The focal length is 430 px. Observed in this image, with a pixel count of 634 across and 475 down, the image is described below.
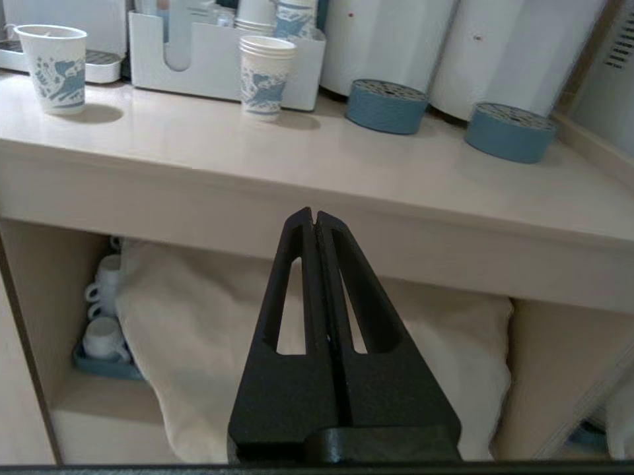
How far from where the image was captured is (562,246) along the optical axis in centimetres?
49.8

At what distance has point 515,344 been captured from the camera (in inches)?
32.28

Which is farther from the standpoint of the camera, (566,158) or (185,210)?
(566,158)

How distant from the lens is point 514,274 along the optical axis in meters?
0.521

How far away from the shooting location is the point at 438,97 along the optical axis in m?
0.766

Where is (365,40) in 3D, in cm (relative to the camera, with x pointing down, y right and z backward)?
(-31.1, 7.5, -69.0)

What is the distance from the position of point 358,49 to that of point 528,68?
25.7cm

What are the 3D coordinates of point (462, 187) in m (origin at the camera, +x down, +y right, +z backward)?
(-0.060, 0.171, -0.528)

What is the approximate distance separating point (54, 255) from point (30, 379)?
19.3 centimetres

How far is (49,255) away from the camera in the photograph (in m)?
0.609

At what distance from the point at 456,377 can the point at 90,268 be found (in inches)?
26.82

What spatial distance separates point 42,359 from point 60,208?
1.015 ft

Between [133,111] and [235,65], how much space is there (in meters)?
0.164

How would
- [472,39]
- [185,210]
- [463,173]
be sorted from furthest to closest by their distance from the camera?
[472,39] > [463,173] > [185,210]

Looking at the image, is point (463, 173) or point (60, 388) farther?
point (60, 388)

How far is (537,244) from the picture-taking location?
49.5 cm

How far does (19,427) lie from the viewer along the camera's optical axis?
0.689 m

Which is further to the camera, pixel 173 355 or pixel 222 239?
pixel 173 355

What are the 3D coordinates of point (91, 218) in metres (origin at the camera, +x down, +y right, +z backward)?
(-0.022, -0.261, -0.477)

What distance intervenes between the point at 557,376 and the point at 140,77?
2.573 feet

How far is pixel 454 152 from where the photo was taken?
0.634 metres

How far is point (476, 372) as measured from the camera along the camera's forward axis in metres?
0.771

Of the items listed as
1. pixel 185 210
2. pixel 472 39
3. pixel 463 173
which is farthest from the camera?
pixel 472 39
